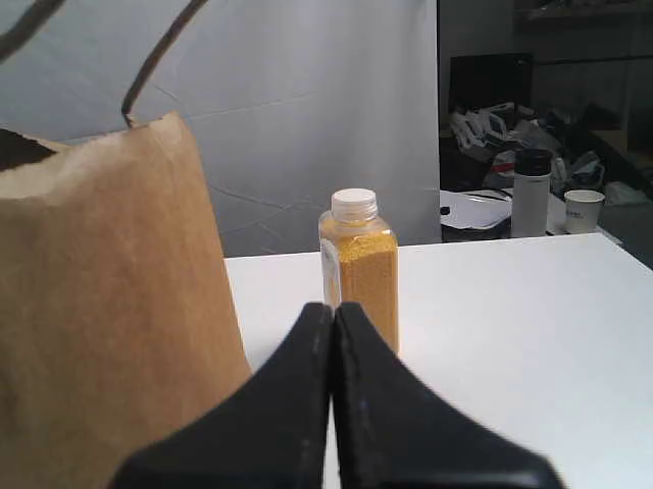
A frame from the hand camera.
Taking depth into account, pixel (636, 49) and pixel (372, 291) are 353 centimeters apart.
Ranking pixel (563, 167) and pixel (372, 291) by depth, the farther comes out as pixel (563, 167).
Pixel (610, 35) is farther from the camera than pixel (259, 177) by 217 centimeters.
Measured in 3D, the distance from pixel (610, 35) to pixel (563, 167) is 92 centimeters.
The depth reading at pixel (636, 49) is 318 centimeters.
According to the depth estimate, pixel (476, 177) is 312 centimeters from the camera.
